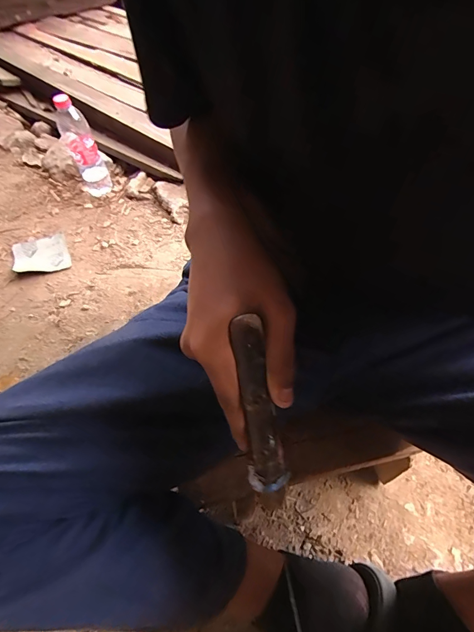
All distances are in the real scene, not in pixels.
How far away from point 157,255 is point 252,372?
61.7 cm

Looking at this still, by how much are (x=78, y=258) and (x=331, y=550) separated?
2.346ft

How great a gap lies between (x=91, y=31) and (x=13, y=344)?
1323 mm

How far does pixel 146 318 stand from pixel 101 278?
1.426 ft

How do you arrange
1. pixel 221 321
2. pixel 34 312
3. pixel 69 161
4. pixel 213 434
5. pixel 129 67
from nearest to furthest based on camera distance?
pixel 221 321 < pixel 213 434 < pixel 34 312 < pixel 69 161 < pixel 129 67

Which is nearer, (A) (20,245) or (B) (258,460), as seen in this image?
(B) (258,460)

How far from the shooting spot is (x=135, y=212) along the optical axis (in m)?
0.869

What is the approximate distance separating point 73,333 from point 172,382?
439mm

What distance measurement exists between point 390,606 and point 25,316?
0.731 meters

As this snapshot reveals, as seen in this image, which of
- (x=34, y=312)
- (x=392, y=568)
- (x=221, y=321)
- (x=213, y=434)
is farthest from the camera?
(x=34, y=312)

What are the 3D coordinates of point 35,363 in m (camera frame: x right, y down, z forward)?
(-0.362, 0.086, 0.647)

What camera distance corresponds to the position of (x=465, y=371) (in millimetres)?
301

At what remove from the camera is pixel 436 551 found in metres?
0.487

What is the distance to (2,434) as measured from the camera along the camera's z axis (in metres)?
0.270

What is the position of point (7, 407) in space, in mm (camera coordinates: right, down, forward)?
(-183, 72, 286)

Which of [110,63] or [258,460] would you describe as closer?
[258,460]

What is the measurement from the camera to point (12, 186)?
0.937 meters

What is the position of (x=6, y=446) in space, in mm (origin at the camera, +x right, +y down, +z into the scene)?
(-172, 97, 268)

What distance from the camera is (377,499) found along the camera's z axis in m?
0.522

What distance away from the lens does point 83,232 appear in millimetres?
843

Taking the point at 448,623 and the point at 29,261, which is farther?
the point at 29,261

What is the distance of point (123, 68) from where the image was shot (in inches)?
48.66

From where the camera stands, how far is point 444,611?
0.376m
